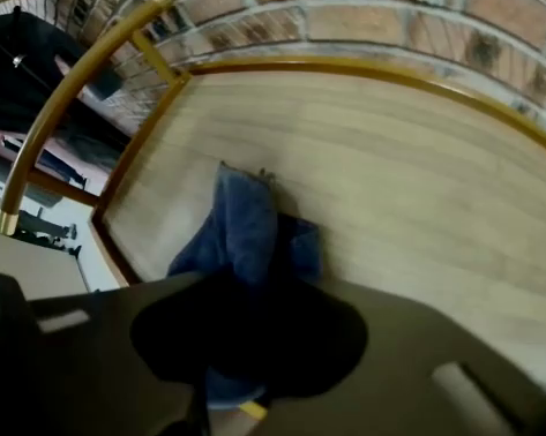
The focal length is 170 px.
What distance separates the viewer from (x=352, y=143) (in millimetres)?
124

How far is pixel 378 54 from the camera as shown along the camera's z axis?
0.146 meters

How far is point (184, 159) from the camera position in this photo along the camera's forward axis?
16.4 cm

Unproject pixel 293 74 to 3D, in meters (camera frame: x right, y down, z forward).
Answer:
(0.028, -0.156, 0.153)

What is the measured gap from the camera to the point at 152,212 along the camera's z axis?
0.158 meters

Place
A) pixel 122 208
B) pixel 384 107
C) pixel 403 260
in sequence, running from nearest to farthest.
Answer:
pixel 403 260 < pixel 384 107 < pixel 122 208

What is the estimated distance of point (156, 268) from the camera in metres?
0.141

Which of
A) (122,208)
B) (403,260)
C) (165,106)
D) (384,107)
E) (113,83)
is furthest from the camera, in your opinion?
(113,83)

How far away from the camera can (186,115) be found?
7.20 inches

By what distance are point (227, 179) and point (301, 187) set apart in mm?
54

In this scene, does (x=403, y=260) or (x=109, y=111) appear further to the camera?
(x=109, y=111)

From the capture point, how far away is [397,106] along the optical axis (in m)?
0.120

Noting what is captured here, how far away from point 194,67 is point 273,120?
0.625ft

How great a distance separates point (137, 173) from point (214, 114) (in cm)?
12.7

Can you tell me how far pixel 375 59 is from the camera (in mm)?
153

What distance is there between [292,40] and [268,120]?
0.498 ft

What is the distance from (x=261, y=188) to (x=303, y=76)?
0.467 feet

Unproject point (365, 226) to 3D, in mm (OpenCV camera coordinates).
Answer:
(60, 7, 111)

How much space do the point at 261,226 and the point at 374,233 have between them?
73mm

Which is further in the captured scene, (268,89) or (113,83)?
(113,83)

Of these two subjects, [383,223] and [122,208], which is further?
[122,208]

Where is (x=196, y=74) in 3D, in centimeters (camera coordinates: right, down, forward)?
(-11.6, -22.5, 20.1)

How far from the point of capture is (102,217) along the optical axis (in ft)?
0.594
